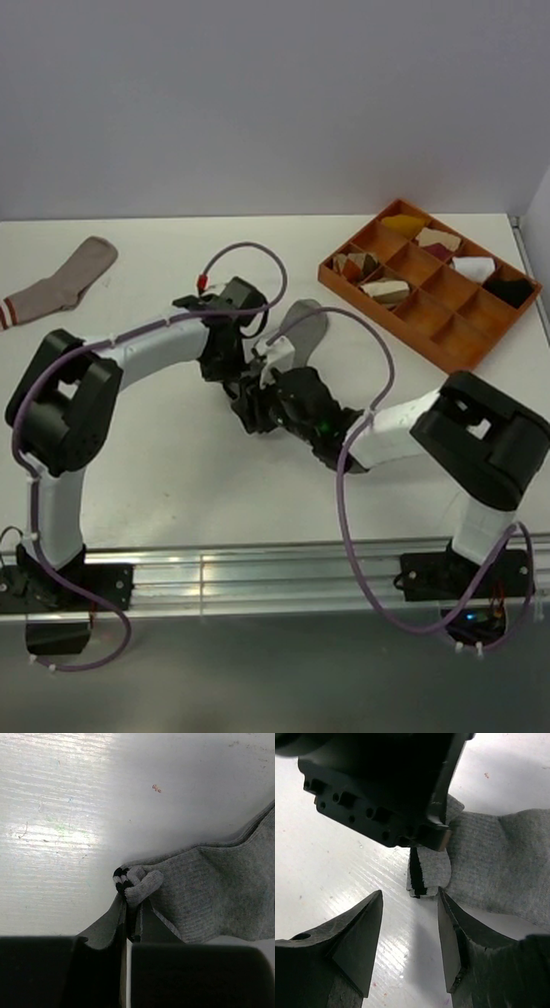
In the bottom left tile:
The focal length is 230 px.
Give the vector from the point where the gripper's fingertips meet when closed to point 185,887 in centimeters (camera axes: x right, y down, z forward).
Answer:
(3.5, -0.7, 1.0)

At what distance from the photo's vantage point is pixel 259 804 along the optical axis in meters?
0.14

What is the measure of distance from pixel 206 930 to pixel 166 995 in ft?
0.52

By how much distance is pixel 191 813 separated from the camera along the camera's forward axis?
13.8cm

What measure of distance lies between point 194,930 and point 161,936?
0.10 metres

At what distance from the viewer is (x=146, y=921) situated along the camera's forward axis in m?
0.10

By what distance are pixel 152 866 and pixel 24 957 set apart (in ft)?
0.39

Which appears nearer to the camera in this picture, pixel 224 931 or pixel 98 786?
pixel 98 786

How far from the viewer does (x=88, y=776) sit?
0.423 feet

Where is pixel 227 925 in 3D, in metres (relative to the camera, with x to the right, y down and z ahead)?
(0.070, 0.043, 0.173)

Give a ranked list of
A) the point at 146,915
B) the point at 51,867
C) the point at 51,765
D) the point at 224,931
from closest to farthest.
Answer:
the point at 146,915, the point at 51,765, the point at 51,867, the point at 224,931

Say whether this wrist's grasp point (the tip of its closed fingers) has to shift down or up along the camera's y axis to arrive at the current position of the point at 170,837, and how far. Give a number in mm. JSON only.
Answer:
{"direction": "up", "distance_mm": 40}

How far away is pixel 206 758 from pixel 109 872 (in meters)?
0.09

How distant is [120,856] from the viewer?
0.15 metres

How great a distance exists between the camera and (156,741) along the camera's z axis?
12.1 cm

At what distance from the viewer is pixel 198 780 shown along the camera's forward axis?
0.426ft

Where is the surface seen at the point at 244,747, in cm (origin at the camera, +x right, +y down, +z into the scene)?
(6.0, -6.8, 12.2)

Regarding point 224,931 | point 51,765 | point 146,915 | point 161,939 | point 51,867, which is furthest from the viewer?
point 224,931

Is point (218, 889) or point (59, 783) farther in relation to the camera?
point (218, 889)

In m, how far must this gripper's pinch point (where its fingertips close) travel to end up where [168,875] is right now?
0.03

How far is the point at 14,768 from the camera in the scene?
12.7cm

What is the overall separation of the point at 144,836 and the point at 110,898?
0.05m

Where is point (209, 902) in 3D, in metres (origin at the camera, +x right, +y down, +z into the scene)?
(0.053, 0.024, 0.165)

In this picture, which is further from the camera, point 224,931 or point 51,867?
point 224,931

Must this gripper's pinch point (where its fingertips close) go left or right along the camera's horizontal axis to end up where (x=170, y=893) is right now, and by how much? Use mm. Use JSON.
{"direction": "right", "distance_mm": 24}

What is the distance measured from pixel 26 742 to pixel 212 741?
0.10 metres

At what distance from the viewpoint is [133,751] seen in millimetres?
123
